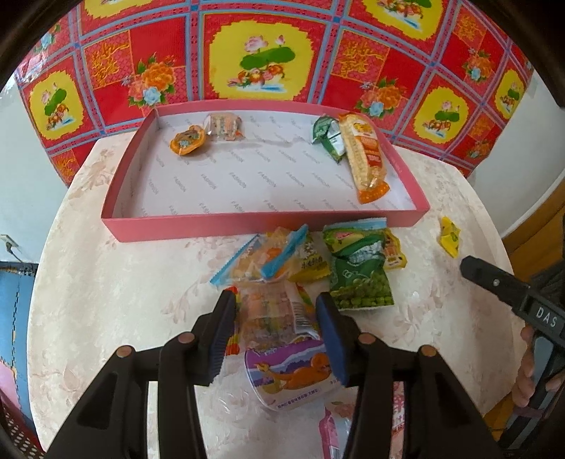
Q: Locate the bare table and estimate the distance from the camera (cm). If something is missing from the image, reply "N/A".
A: N/A
Q: Distance of the green pea bag seen at x=360, y=282 relative to the surface at x=450, y=212? If something is missing from the image, reply "N/A".
A: ~21.9 cm
Q: Compute the depth of the surface at x=165, y=122 in camera coordinates.
A: About 21.2 cm.
Q: Tell me how far into the scene the pink box seen at x=265, y=222 sits, measured from the camera. If something is missing from the image, reply "N/A".
A: Roughly 14.5 cm from the viewpoint.
